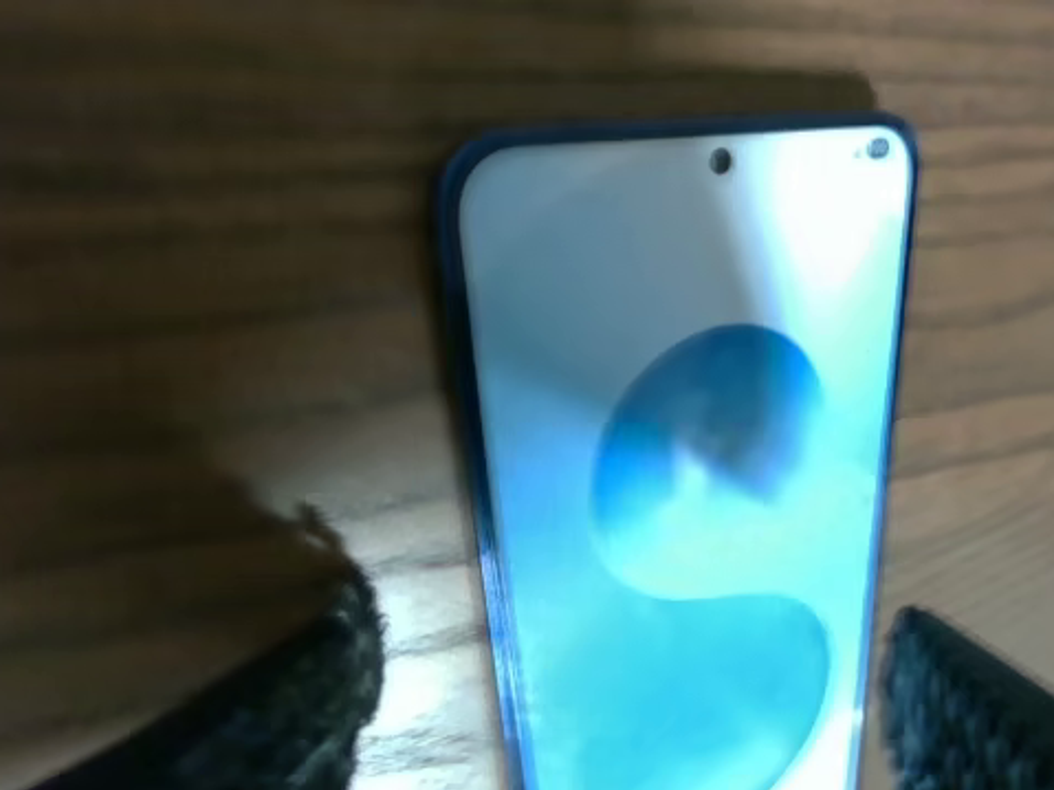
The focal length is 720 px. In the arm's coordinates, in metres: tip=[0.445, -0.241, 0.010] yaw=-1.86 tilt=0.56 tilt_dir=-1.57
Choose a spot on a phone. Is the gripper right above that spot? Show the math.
Phone: pixel (674, 254)
Going straight down, the gripper lands at: (583, 609)
Offset right in the image ≈ 0.013 m
Offset up in the image ≈ 0.050 m
Image right, in the arm's axes = (cos(yaw), sin(yaw)) = (cos(-1.86), sin(-1.86)) = (-0.285, -0.958)
Image up, in the arm's axes = (-sin(yaw), cos(yaw)) = (0.958, -0.285)
Move = offset right × image right + offset up × image up = 0.013 × (-0.285, -0.958) + 0.050 × (0.958, -0.285) = (0.044, -0.027) m
New position = tip + move = (0.445, -0.241) + (0.044, -0.027) = (0.489, -0.268) m
Length of the move = √(0.044² + (-0.027)²) = 0.052 m
Lined up (within 0.02 m)? 0.052 ≥ 0.02, so no
